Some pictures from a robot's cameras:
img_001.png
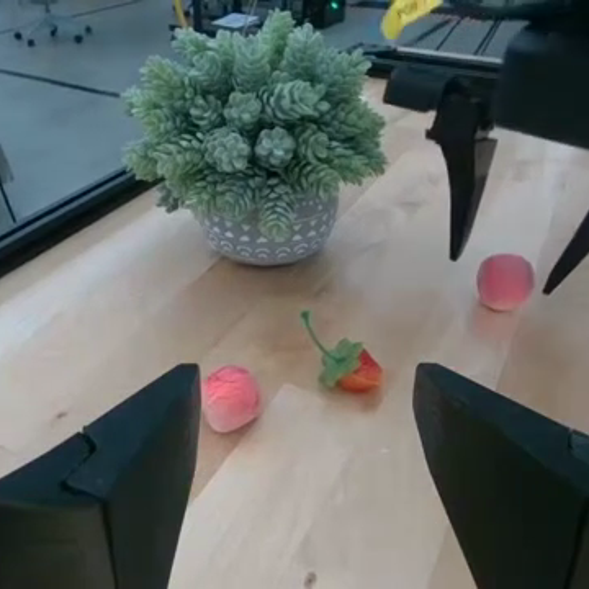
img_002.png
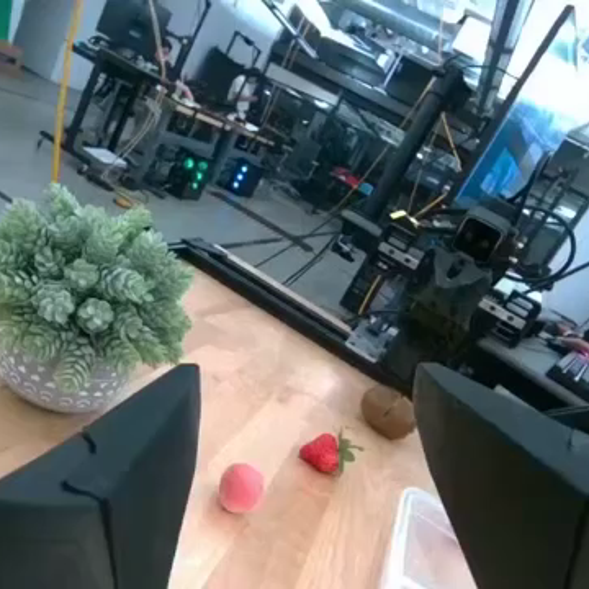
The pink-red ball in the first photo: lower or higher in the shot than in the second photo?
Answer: higher
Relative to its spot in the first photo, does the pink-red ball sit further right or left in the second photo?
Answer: left
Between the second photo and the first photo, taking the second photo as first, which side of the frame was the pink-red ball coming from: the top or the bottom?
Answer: the bottom
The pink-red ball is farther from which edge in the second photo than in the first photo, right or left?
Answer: right
